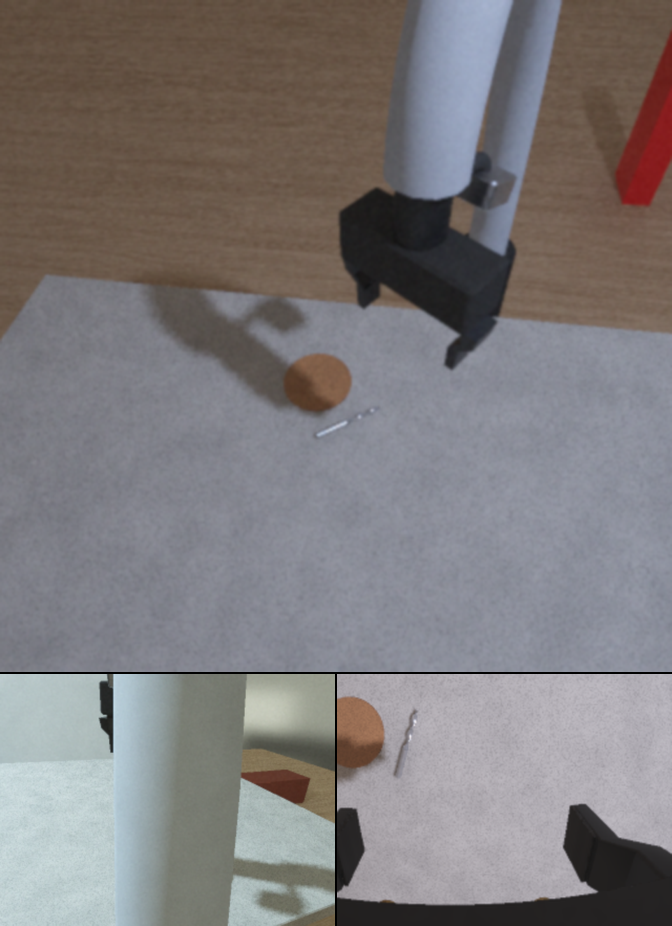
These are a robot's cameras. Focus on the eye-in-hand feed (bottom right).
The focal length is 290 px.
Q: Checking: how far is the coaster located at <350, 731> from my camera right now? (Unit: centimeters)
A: That's 29.8 cm.
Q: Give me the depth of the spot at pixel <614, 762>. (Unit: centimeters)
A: Close to 36.7 cm.
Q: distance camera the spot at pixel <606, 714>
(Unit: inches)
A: Approximately 13.2 in.
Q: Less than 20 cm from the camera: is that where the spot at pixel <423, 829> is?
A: Nope.
